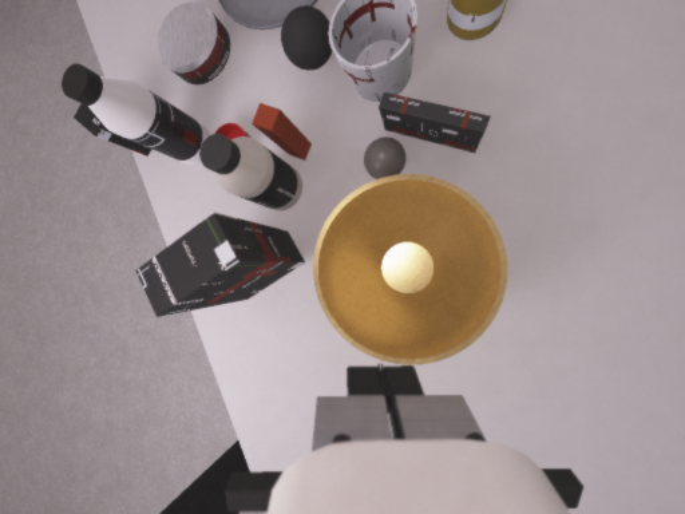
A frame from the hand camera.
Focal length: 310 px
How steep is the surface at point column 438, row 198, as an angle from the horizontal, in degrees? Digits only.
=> 65
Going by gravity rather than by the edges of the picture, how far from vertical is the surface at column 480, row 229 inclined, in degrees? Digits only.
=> 20
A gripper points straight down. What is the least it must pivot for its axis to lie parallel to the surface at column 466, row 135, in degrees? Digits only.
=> 0
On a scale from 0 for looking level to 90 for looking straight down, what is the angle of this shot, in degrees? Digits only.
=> 75
